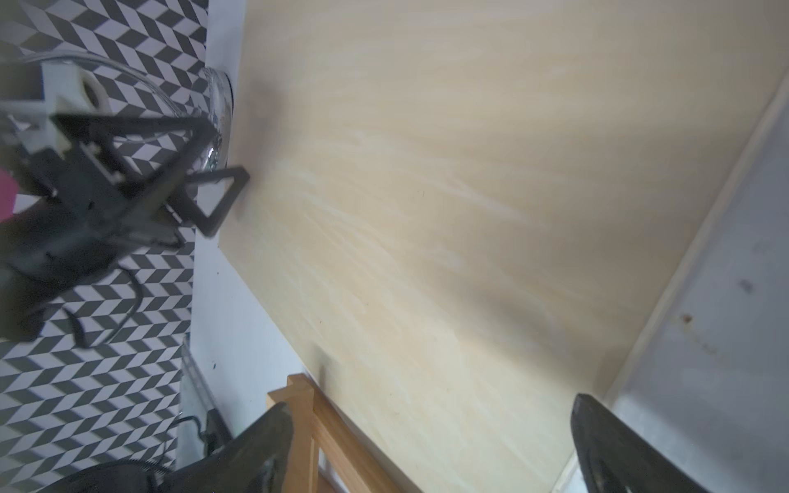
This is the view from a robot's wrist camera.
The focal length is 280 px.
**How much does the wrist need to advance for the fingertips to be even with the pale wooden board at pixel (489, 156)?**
0.077 m

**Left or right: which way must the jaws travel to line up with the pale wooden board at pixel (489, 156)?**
right

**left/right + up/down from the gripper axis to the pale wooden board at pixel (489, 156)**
right 0.040 m, up 0.067 m

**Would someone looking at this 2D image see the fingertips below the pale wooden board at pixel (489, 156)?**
yes

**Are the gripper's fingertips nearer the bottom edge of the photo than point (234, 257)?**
yes

